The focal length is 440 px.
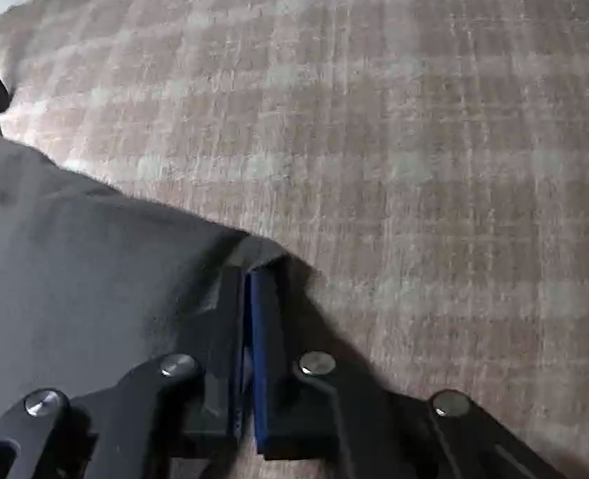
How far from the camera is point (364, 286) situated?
0.125 m

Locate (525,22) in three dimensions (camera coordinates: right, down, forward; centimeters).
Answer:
(8.9, -7.5, 13.1)

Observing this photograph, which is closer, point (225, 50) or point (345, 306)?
point (345, 306)

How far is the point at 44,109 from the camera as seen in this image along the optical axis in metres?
0.204

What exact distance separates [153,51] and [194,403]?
0.561ft

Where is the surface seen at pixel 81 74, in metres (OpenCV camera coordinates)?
(-0.115, -0.087, 0.202)

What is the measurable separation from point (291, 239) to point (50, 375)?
0.104 meters

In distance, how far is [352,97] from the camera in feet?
0.478

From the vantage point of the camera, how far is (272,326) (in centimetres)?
9.8

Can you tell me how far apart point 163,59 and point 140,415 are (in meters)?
0.166

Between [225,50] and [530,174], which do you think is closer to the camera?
[530,174]

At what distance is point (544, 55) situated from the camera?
126 millimetres

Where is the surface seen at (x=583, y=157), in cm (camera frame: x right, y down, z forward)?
(9.1, -2.1, 11.3)

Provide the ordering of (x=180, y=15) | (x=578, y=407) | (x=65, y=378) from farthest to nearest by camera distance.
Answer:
(x=180, y=15)
(x=65, y=378)
(x=578, y=407)

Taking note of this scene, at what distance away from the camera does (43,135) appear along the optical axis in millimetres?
196

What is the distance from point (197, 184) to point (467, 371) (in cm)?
11.0

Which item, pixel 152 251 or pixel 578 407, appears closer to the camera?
pixel 578 407

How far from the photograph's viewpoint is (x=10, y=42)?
0.250 m

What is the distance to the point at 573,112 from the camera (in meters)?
0.117

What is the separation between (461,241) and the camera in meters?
0.120

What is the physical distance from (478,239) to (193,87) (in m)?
0.126

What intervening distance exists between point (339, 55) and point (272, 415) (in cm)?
12.9

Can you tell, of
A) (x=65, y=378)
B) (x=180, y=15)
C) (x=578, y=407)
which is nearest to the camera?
(x=578, y=407)
